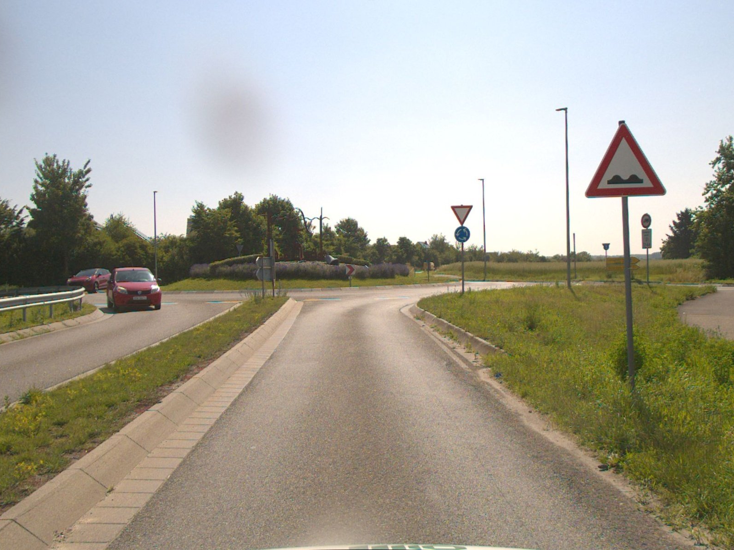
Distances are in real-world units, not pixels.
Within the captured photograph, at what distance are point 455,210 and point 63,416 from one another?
937 inches

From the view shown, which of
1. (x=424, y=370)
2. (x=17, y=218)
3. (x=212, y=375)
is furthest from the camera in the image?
(x=17, y=218)

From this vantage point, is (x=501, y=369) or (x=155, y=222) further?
(x=155, y=222)

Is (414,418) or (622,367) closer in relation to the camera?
(414,418)

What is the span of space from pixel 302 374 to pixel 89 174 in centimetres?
5983

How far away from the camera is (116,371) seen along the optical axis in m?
8.06

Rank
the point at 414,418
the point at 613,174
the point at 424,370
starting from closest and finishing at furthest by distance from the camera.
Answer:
the point at 414,418 → the point at 613,174 → the point at 424,370

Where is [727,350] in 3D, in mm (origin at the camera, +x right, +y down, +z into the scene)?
(4382, 875, 8998)

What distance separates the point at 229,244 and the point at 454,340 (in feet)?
204

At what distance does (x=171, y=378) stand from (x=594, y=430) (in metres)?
4.06

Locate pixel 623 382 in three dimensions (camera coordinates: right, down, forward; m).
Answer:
(2.19, 0.87, 6.31)

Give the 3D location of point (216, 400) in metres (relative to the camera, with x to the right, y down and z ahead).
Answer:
(-1.45, 1.15, 7.12)

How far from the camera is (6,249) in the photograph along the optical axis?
210 feet

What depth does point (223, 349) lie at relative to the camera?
34.0ft

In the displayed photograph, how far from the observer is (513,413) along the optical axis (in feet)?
21.3

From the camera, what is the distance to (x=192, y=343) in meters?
11.1

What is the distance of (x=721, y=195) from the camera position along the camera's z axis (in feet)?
204

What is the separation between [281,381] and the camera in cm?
853

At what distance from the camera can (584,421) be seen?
6.31 meters

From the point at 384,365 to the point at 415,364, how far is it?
0.67 metres

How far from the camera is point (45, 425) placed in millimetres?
5144

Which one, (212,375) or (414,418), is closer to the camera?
(414,418)

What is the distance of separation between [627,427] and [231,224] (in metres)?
74.7
